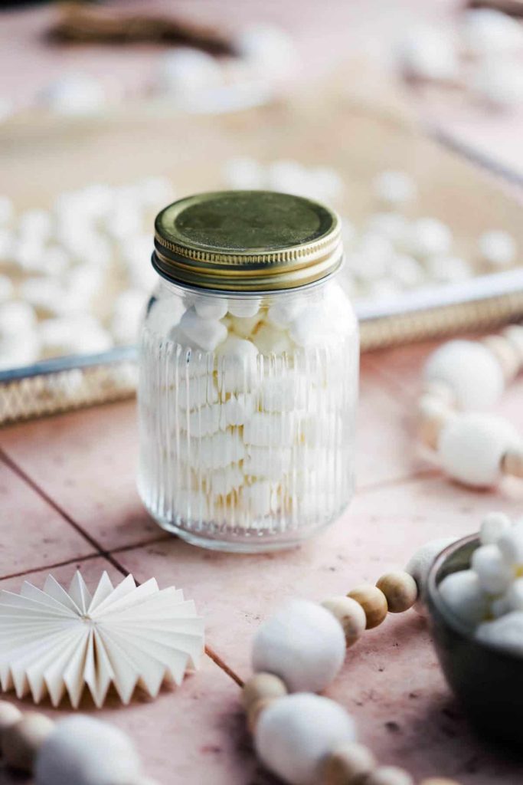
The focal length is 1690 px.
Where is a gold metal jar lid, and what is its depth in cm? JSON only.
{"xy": [247, 241], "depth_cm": 61.7}
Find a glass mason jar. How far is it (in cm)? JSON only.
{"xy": [248, 372], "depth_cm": 61.8}
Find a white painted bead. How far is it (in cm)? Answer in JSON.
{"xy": [300, 646], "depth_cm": 55.5}
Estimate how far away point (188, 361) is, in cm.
62.4
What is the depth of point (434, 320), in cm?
78.6
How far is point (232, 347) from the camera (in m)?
0.62
